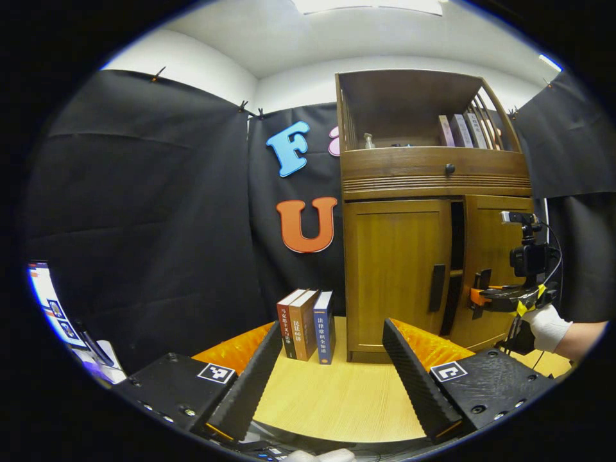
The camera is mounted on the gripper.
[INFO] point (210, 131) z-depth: 33.0 inches
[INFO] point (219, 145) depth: 35.4 inches
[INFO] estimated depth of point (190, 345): 26.1 inches
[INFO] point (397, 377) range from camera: 16.5 inches
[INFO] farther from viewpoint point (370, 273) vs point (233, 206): point (233, 206)
